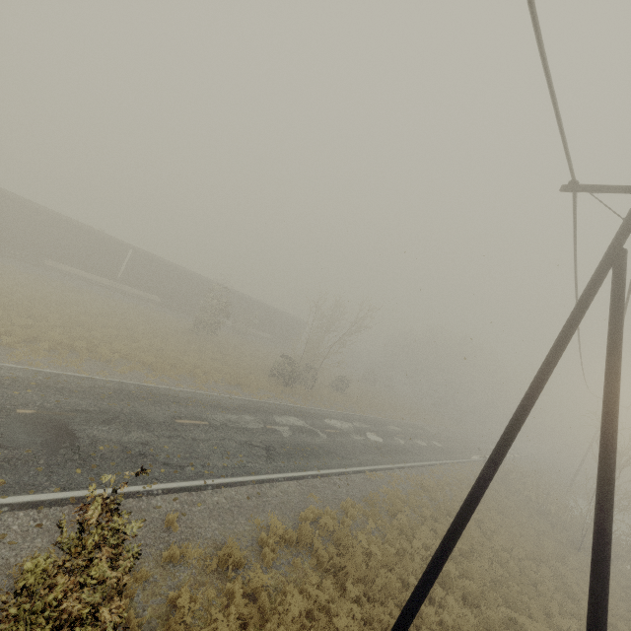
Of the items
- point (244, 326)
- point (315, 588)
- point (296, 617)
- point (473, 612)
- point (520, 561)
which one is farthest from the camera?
point (244, 326)

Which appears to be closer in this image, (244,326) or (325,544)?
(325,544)

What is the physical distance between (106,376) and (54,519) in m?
8.87

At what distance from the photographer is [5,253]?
25828mm

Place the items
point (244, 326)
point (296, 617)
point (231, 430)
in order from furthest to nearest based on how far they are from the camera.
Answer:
point (244, 326) → point (231, 430) → point (296, 617)

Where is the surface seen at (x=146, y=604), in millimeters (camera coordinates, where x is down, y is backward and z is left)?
(5826, -6352, 3404)

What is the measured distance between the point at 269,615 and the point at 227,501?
358cm

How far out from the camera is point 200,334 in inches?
1281

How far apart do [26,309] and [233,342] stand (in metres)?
20.2

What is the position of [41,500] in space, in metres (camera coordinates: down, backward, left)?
(4.29, -7.33, 6.35)

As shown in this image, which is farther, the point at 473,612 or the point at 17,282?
the point at 17,282

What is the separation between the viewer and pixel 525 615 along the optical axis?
444 inches

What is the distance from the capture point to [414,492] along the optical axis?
17.1 meters

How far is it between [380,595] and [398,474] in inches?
430

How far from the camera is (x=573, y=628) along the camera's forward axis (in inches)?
467

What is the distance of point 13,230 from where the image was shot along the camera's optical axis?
82.0 ft

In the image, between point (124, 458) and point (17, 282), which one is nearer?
point (124, 458)

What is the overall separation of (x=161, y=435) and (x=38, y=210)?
25.3m

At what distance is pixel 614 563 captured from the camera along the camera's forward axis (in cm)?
2094

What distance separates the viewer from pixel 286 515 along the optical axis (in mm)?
10984
